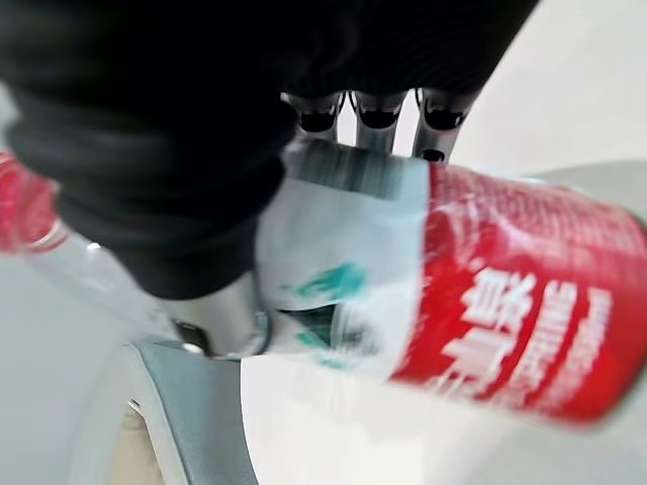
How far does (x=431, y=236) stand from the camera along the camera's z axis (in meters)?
0.078

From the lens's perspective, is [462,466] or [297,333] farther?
[462,466]

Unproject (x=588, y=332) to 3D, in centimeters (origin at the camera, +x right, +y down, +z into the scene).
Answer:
(6.2, 1.7, 7.0)

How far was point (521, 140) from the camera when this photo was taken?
20.7 centimetres

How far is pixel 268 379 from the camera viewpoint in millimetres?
336

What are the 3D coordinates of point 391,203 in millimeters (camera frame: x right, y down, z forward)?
(21, -14, 82)

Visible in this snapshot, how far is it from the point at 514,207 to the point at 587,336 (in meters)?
0.033

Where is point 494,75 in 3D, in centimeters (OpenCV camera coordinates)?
(13.7, -13.4, 23.5)

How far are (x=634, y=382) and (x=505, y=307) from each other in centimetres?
3.2

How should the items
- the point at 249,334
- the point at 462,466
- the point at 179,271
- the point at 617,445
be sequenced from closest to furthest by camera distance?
the point at 179,271 < the point at 249,334 < the point at 617,445 < the point at 462,466

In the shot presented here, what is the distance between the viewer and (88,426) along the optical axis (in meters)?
0.798

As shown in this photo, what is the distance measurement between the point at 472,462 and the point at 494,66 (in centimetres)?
17.1

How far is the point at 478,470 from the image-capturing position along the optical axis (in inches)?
6.02

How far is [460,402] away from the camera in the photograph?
0.286 ft

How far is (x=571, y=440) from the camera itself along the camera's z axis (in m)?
0.126

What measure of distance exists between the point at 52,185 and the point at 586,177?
23.5cm

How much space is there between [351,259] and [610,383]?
2.55 inches

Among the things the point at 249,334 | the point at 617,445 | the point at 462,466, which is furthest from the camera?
the point at 462,466

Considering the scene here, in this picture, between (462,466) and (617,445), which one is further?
(462,466)

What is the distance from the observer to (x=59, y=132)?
4.4 centimetres

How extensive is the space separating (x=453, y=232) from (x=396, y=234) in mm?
14

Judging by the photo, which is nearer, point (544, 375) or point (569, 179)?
point (544, 375)

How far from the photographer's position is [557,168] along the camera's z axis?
0.608 feet
